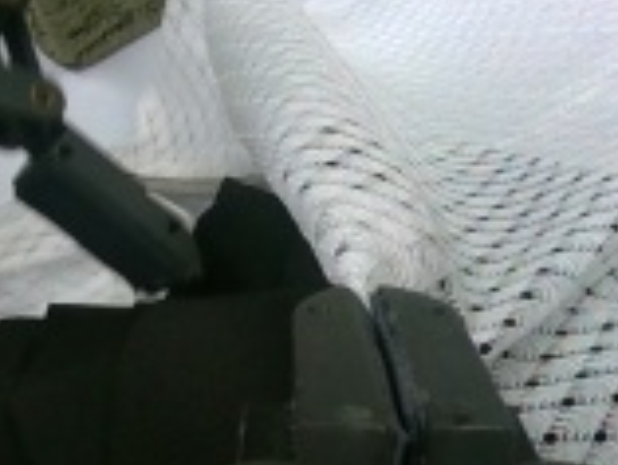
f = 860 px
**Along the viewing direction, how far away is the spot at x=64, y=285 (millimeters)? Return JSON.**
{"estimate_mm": 259}

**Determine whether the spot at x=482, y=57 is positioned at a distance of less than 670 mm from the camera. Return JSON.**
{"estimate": true}

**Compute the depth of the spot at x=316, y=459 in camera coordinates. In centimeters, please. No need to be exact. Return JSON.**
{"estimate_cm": 8}

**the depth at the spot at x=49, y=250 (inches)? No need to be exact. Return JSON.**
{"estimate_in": 10}

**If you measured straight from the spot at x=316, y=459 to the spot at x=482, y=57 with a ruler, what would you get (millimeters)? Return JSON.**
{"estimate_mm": 232}

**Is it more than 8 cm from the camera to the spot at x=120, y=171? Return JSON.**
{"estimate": true}

